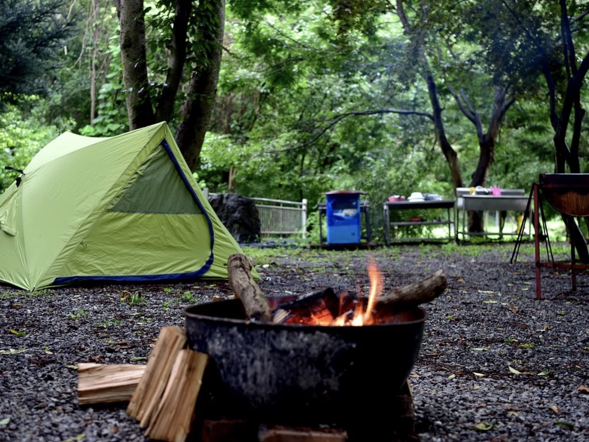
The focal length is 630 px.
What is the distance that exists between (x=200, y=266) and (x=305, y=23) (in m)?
10.6

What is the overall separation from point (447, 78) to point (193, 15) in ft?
27.1

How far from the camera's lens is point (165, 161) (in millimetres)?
6334

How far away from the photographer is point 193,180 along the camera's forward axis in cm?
647

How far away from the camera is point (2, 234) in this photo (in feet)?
21.7

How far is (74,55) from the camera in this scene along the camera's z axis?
61.3 feet

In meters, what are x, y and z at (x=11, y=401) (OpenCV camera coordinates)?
(-1.14, 0.72, 2.53)

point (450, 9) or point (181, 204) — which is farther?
point (450, 9)

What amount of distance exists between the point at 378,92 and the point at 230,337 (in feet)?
54.9

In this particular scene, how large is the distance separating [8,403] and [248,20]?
10.6 metres

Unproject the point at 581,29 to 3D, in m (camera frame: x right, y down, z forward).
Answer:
(4.40, -2.95, 9.65)

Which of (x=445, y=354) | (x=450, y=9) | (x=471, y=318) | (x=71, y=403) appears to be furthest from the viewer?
(x=450, y=9)

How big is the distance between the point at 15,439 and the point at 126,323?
6.84 feet

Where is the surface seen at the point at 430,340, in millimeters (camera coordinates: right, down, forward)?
(860, 752, 3961)

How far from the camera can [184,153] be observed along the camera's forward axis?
7.35 metres

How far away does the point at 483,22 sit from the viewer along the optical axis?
28.7ft

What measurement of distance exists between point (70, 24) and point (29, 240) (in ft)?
18.9

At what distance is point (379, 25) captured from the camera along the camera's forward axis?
14330 mm

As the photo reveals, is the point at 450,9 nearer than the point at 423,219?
Yes

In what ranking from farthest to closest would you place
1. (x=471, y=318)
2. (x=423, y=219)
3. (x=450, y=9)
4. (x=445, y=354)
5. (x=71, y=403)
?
1. (x=423, y=219)
2. (x=450, y=9)
3. (x=471, y=318)
4. (x=445, y=354)
5. (x=71, y=403)

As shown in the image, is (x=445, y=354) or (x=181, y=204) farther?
(x=181, y=204)

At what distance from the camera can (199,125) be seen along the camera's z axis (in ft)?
24.1

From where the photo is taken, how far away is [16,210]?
6511 mm
